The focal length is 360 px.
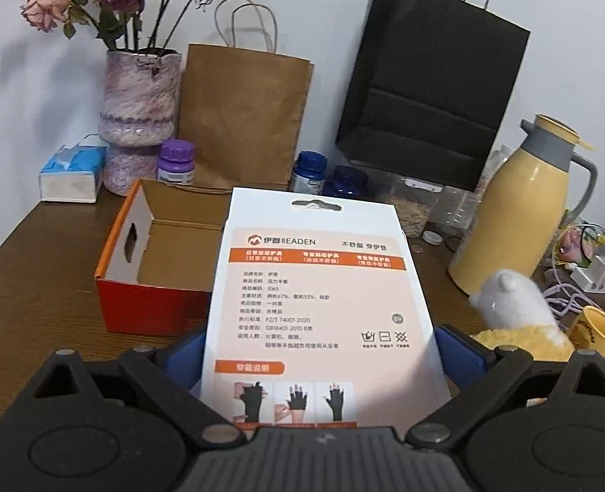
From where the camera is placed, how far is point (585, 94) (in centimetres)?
62.8

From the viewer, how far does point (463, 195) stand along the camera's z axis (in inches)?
29.65

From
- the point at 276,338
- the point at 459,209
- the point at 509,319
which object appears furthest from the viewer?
the point at 459,209

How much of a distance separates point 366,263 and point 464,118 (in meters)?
0.503

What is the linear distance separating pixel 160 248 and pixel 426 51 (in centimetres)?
49.4

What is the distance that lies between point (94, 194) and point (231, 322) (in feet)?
1.630

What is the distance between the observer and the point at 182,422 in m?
0.063

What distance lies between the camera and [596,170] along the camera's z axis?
0.417m

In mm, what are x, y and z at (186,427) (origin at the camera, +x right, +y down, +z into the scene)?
(-23, 35, 61)

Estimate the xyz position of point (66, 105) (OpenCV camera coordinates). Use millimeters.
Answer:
(-464, -266, 550)

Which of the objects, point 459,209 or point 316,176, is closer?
point 316,176

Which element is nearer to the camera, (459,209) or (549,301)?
(549,301)

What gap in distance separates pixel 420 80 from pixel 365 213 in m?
0.430

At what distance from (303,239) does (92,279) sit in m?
0.332

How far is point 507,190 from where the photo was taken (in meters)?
0.470

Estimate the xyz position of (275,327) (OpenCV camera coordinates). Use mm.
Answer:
(-10, 30, 132)

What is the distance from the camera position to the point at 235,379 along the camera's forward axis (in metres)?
0.116

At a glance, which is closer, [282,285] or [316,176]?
[282,285]

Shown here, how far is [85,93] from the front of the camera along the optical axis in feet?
1.794

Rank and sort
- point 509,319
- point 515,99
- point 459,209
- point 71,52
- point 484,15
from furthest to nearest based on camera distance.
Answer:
point 459,209 → point 515,99 → point 71,52 → point 484,15 → point 509,319

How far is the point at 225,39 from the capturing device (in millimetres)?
535

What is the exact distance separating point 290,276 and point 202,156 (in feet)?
1.602

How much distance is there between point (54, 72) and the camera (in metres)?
0.510
